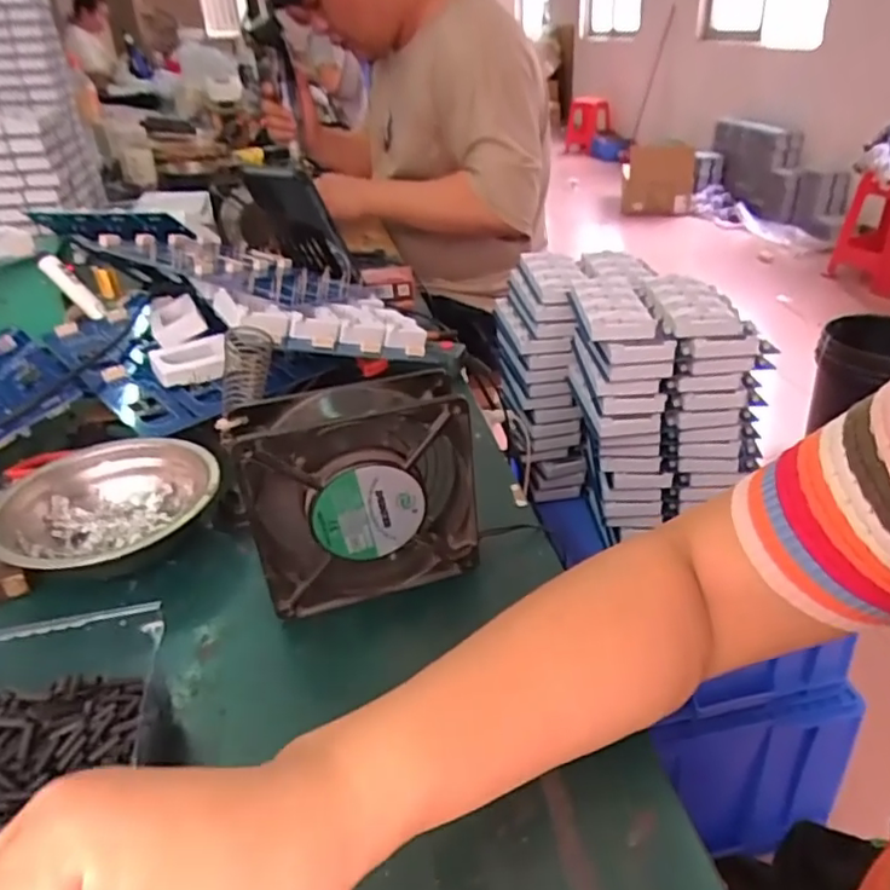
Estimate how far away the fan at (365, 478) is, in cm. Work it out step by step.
Endpoints: (245, 517), (474, 457)
True size ≈ 13.3 cm
Size in the image = √((474 - 245)² + (517 - 457)²) = 237 px
Focal length ≈ 690 px
Depth = focal length · true size / size in the image = 690 · 13.3 / 237 = 38.7 cm
